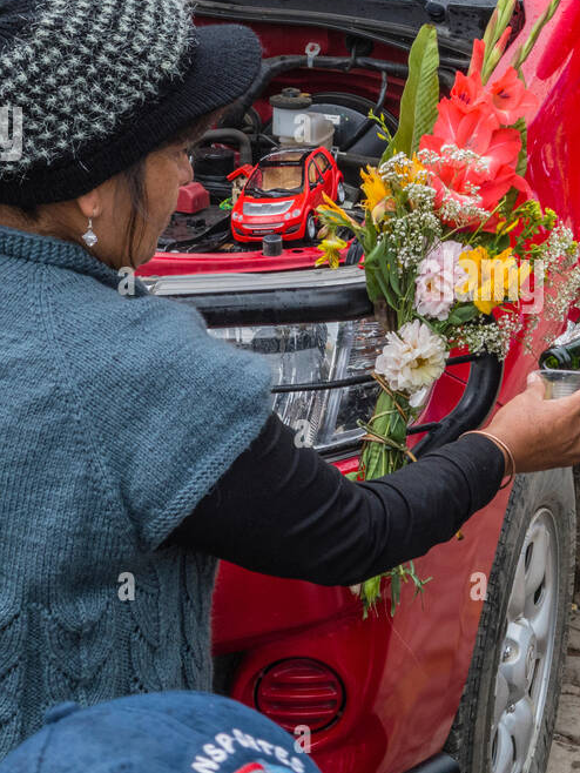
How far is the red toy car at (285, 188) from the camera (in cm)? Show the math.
Opposite edges: (229, 177), (342, 177)
True span: about 22.5 cm
Apparent span = 342 - 229 = 113 px
Focal length: about 1320 px
Distance from the camera = focal length * true span / apparent span = 1320 * 22.5 / 113 = 262.8 cm
